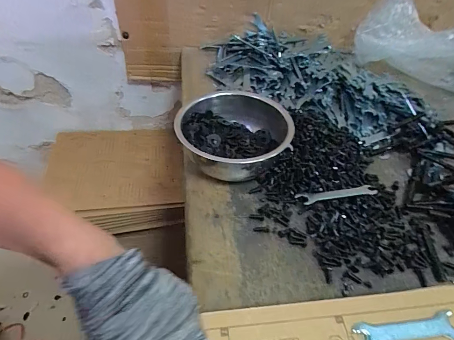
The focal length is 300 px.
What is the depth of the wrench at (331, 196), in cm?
41.9
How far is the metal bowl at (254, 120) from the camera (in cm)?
46.1
